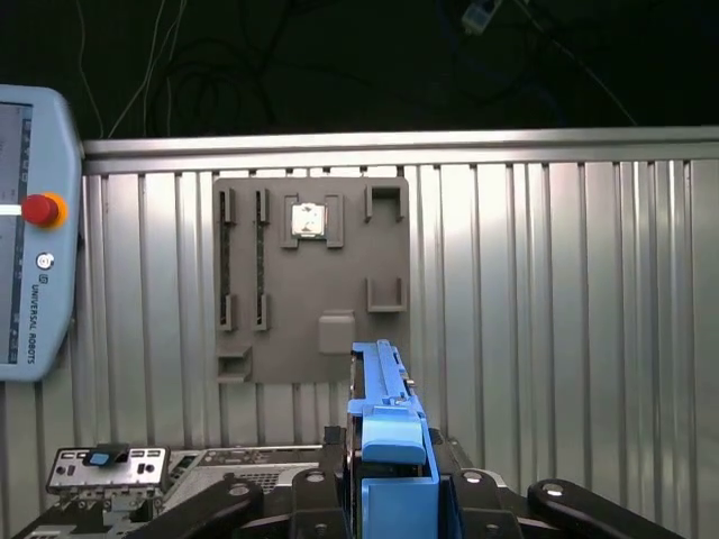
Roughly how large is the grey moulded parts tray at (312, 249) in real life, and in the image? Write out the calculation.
Actual span: about 21.7 cm
Opposite edges: (311, 177), (311, 382)
Span in pixels = 382 - 177 = 205 px
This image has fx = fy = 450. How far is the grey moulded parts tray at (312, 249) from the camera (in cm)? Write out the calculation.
Depth = focal length * actual span / span in pixels = 450 * 21.7 / 205 = 47.6 cm
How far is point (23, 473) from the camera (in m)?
0.477
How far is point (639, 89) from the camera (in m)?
1.325
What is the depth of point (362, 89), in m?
1.310
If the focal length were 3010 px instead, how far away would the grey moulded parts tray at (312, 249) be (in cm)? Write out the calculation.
Depth = focal length * actual span / span in pixels = 3010 * 21.7 / 205 = 318.6 cm
